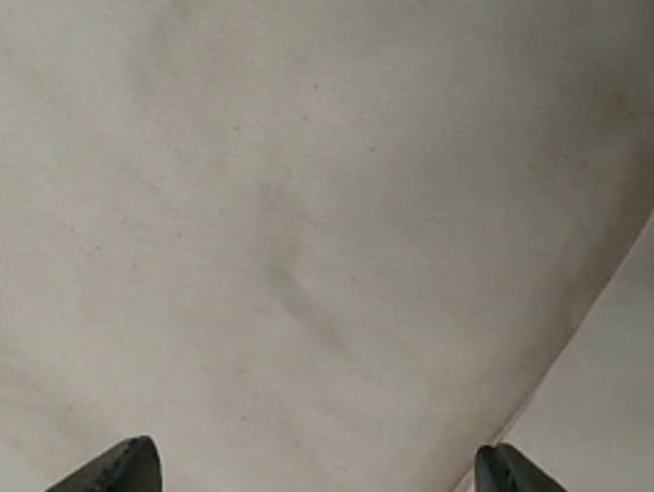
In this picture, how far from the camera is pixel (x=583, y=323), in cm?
21 cm
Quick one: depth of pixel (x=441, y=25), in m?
0.19 m
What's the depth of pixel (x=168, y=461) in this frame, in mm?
271 mm
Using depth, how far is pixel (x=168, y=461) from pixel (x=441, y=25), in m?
0.15 m
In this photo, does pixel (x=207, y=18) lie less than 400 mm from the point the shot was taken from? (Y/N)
Y
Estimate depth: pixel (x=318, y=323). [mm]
231 mm
